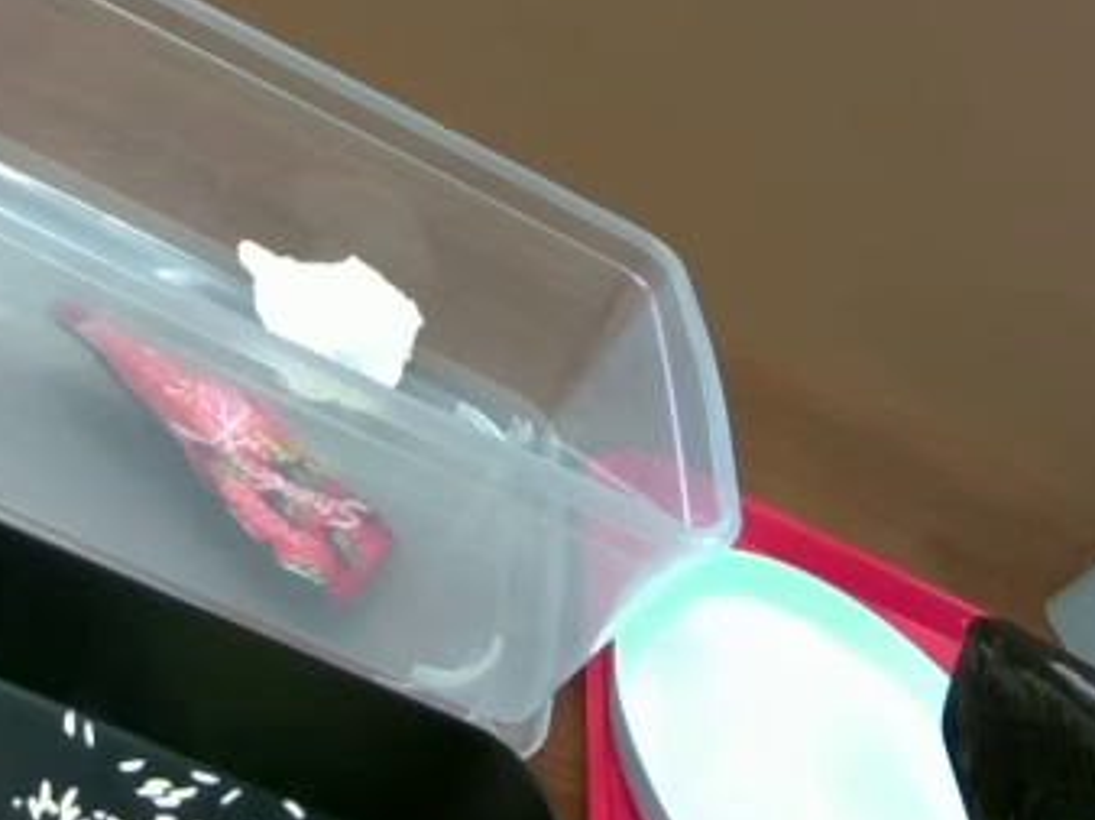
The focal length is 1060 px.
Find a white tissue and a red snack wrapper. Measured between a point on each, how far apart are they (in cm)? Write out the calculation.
White tissue: at (332, 309), depth ≈ 37.7 cm
Red snack wrapper: at (296, 510), depth ≈ 28.0 cm
Gap in the image plane ≈ 5.3 cm
Depth gap = 37.7 − 28.0 = 9.7 cm
Total distance = √(gap in the image plane² + depth gap²) = √(5.3² + 9.7²) = 11.1 cm
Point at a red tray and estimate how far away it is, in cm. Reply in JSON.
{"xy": [902, 588], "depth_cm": 47.8}
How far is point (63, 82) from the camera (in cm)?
40.6
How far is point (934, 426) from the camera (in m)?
0.681
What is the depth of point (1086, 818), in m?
0.075
